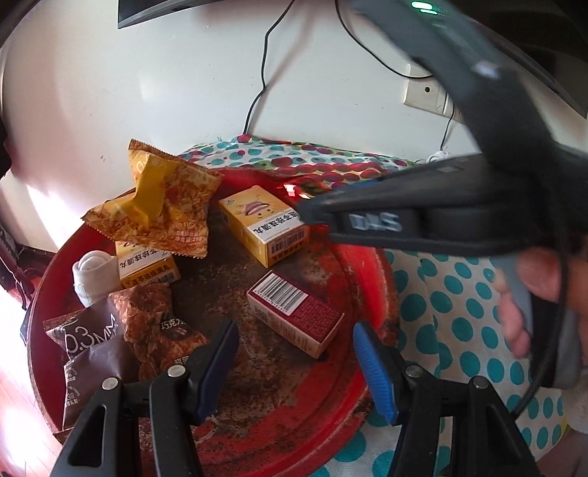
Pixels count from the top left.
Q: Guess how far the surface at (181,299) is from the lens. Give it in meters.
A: I'd say 0.183 meters.
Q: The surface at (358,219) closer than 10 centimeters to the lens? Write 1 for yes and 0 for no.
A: 1
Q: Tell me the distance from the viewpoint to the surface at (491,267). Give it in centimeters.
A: Maybe 22.4 centimeters.
